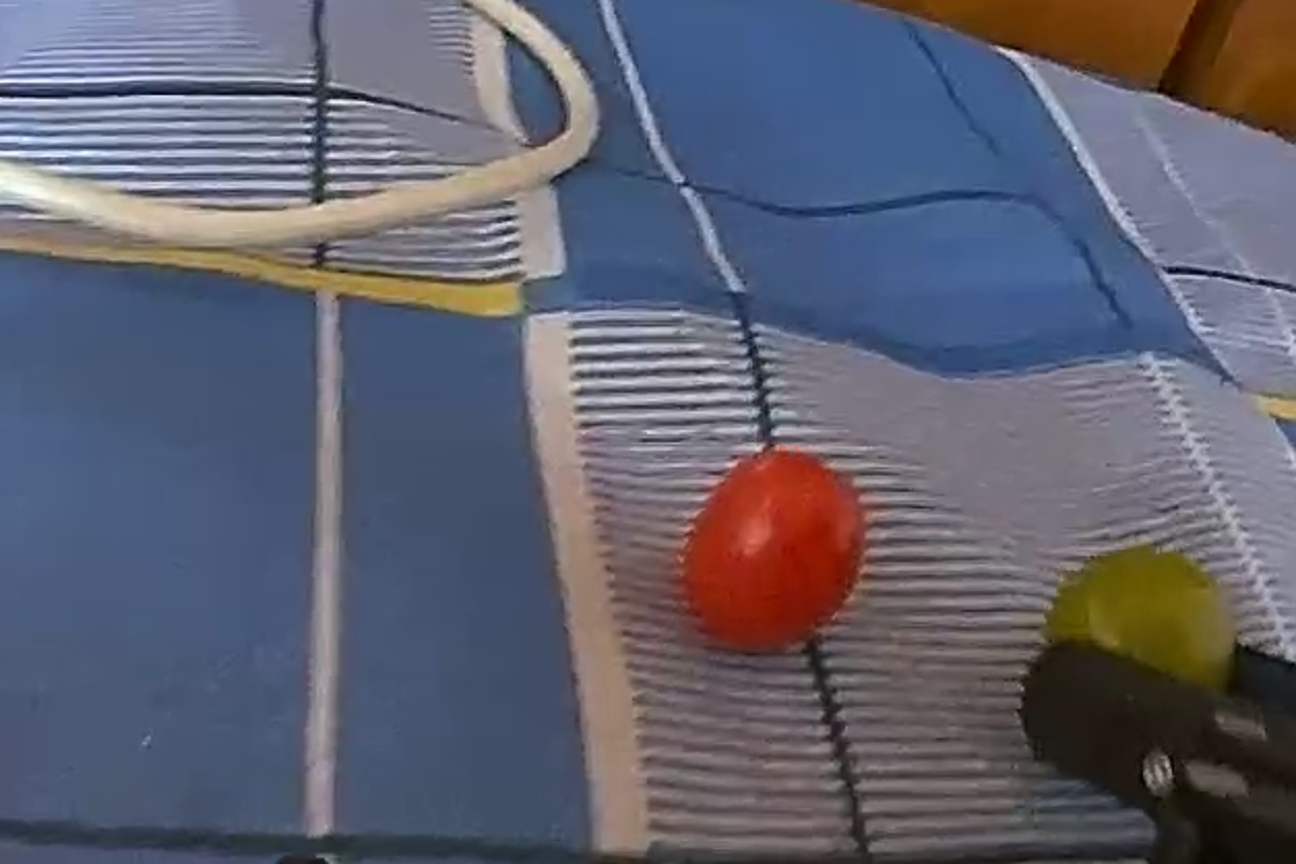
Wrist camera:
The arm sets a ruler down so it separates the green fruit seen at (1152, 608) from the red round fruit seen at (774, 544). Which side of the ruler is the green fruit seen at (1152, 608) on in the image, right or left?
Right.
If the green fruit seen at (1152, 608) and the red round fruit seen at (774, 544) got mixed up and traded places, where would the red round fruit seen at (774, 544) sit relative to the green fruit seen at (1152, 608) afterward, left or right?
Right.
